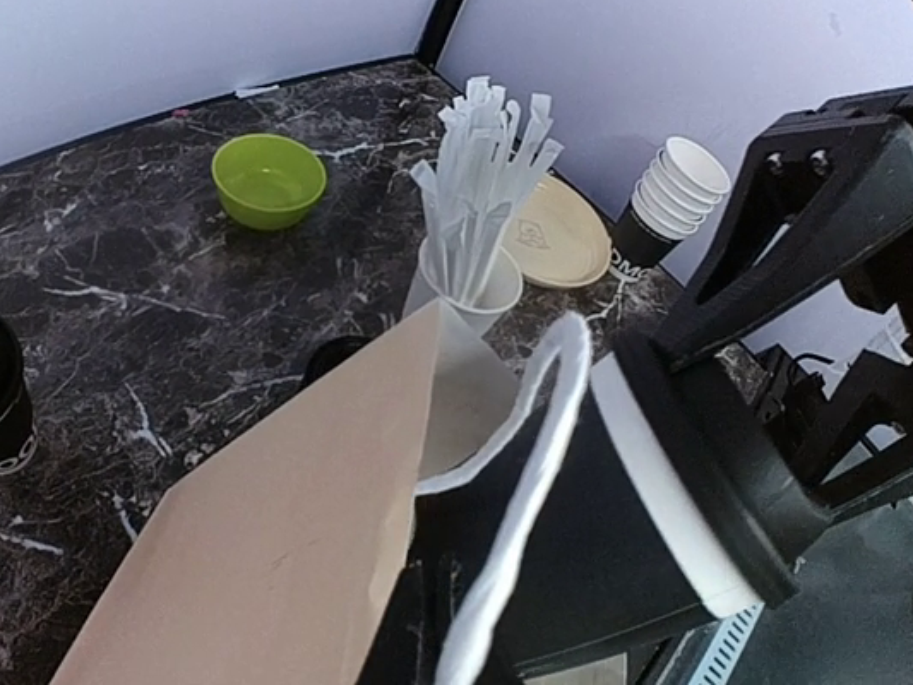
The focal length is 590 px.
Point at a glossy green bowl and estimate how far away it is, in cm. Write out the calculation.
Location: (268, 180)
Opposite edges: (213, 183), (328, 183)
Size in pixels = 328 - 213 = 115 px
Physical size ≈ 11.3 cm
Depth = focal length × physical size / size in pixels = 590 × 11.3 / 115 = 58.0 cm
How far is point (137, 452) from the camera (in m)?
0.39
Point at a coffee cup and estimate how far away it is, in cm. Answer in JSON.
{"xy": [576, 565], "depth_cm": 11.8}
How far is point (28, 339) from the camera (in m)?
0.41
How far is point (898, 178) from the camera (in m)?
0.10
